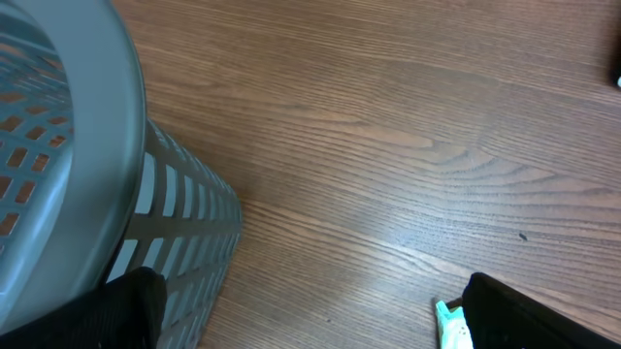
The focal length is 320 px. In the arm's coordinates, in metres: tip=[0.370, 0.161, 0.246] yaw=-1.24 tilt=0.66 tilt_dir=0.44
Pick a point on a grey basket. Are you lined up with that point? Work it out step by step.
Grey basket: pixel (104, 184)
Where the gripper would land if lowered straight down: (331, 252)
Offset right in the picture ≈ -0.052 m
Offset up in the picture ≈ 0.027 m
Picture right, in the arm's axes = (cos(yaw), sin(yaw)) = (cos(-1.24), sin(-1.24)) = (0.325, -0.946)
Picture up, in the arm's axes = (-sin(yaw), cos(yaw)) = (0.946, 0.325)
Move = offset right × picture right + offset up × picture up = -0.052 × (0.325, -0.946) + 0.027 × (0.946, 0.325) = (0.009, 0.058) m
Goal = tip + move = (0.370, 0.161) + (0.009, 0.058) = (0.379, 0.219) m
Length of the move = √(0.009² + 0.058²) = 0.059 m
Lined up (within 0.02 m)? 0.059 ≥ 0.02, so no
